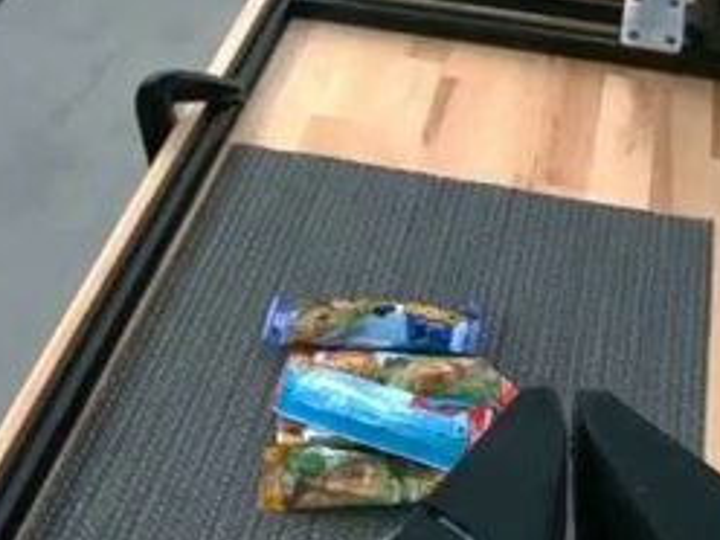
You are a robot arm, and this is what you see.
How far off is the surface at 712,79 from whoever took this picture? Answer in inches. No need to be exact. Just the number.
29
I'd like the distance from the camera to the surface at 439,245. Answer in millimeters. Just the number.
642
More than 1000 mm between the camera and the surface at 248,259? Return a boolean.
false
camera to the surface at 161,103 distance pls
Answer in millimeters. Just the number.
717
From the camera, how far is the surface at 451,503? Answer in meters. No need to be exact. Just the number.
0.08
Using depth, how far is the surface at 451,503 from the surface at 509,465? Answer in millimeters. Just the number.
9
